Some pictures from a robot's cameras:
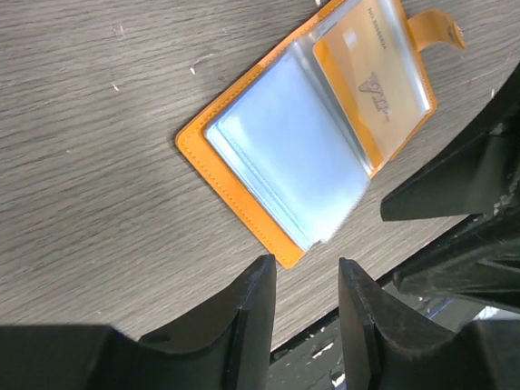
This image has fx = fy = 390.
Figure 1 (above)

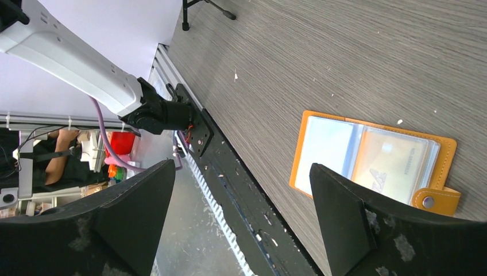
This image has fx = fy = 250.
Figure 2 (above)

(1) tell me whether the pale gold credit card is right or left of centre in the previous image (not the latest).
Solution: Right.
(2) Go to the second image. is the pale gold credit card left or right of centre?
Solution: Right.
